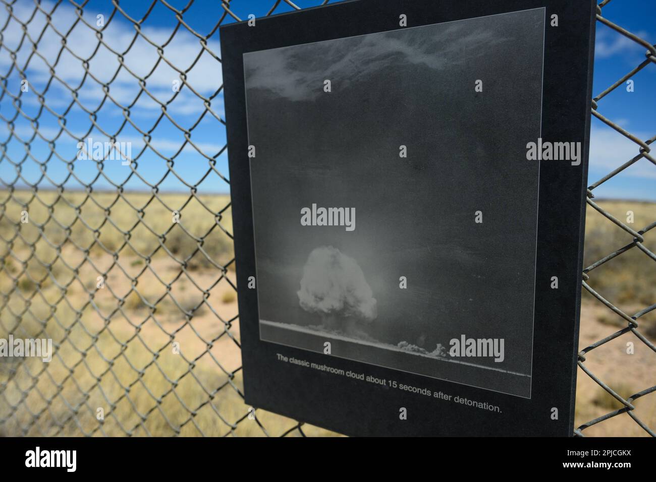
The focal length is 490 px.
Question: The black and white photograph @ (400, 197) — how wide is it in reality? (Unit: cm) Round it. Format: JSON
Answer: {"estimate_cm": 35}

